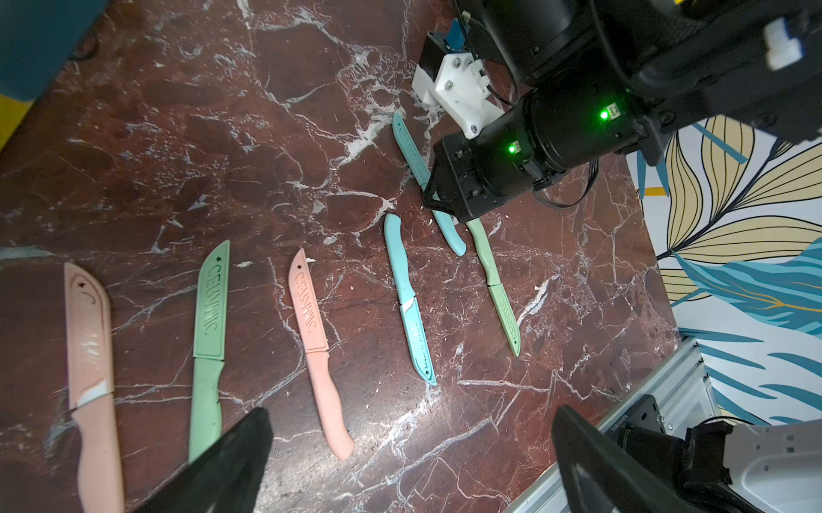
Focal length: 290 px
How far must the arm move sideways so the gripper is aligned with the sage green knife at (495, 285)? Give it in centimetres. A rough figure will do. Spell it out.
Ten centimetres to the right
What distance lies between the pink knife at (301, 287) and the tips of the gripper? Give it in centimetres. A rough figure will do. Spell it out.
Eighteen centimetres
How far ahead of the fingertips, in the direction they point, is the sage green knife at (495, 285)? Give it in centimetres. A rough figure will do. Spell it out.
Twenty-four centimetres
How distant is the teal fruit knife at (409, 308) from the gripper fingertips? Give it in centimetres. A rough figure will do. Spell it out.
Twenty centimetres
